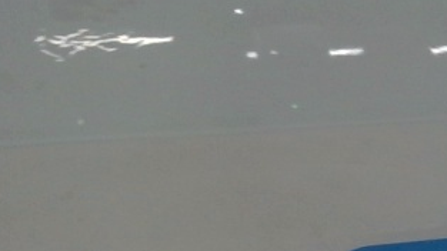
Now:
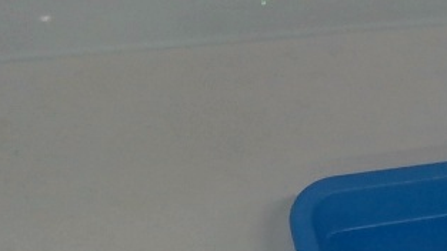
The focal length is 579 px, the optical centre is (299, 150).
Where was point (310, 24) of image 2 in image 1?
[344, 119]
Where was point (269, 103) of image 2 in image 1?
[307, 185]
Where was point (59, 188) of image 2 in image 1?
out of view
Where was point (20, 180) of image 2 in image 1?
[81, 244]
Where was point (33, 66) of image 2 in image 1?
[95, 148]
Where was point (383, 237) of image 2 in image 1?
out of view
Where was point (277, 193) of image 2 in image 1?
out of view
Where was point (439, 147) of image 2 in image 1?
out of view
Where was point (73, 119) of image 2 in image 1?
[130, 193]
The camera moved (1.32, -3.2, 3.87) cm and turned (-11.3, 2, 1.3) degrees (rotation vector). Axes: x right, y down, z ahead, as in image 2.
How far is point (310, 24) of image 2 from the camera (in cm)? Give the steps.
In image 1: (344, 119)
Lens distortion: small
Without the rotation = (344, 119) rotated by (11.3, -2, -1.3) degrees = (323, 1)
Parallax in y = 1 - 24 = -23 px
Pixels from centre = 1 - 150 = -149 px
Depth = (focal length * move down - pixels from centre * move ahead) / parallax = (579 * (-3.2) - (-149) * 3.87) / (-23) = (-1852.8 - (-576.63)) / (-23) = -1276.17 / (-23) = 55.5 cm
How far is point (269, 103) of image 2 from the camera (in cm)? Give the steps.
In image 1: (307, 185)
Lens distortion: small
Without the rotation = (307, 185) rotated by (11.3, -2, -1.3) degrees = (286, 70)
Parallax in y = 70 - 103 = -33 px
Pixels from centre = 70 - 150 = -80 px
Depth = (focal length * move down - pixels from centre * move ahead) / parallax = (579 * (-3.2) - (-80) * 3.87) / (-33) = (-1852.8 - (-309.6)) / (-33) = -1543.2 / (-33) = 46.8 cm
